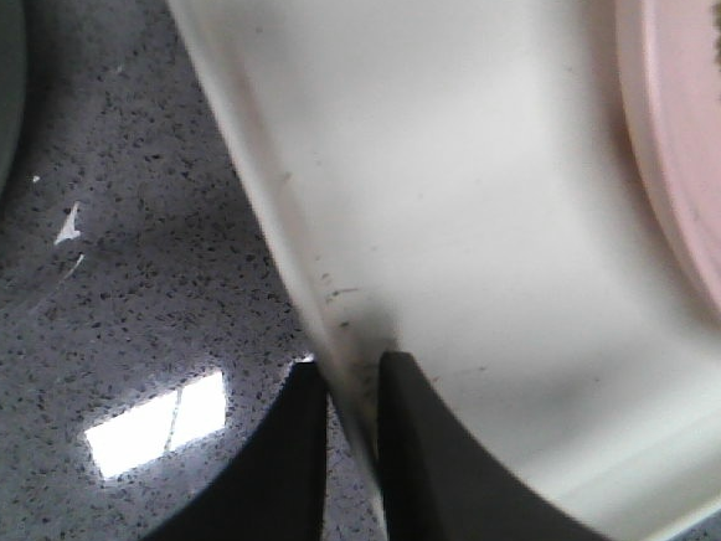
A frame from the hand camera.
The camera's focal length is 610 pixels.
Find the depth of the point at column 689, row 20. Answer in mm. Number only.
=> 116
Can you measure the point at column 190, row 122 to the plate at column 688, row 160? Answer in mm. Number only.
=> 139
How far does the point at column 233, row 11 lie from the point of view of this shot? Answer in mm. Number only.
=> 109
